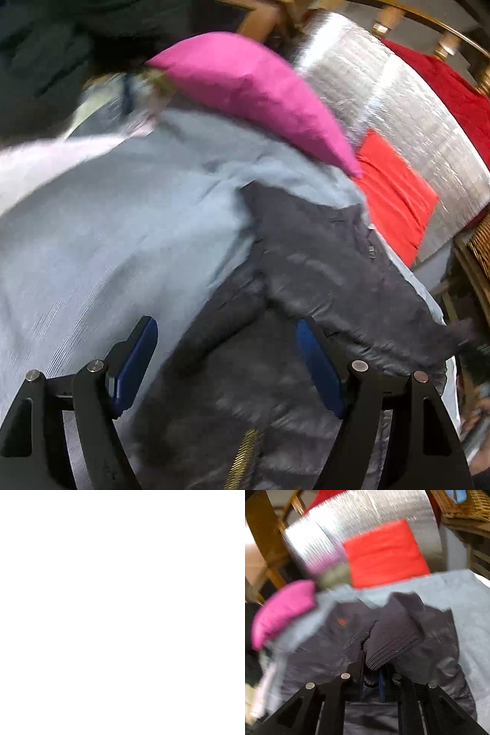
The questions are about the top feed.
d(the pink cushion at pixel (252, 95), the red cushion at pixel (391, 192)) (inches) ... 24.5
the red cushion at pixel (391, 192) depth (inches) ... 26.5
the black quilted jacket at pixel (321, 256) observed depth (inches) ... 10.0
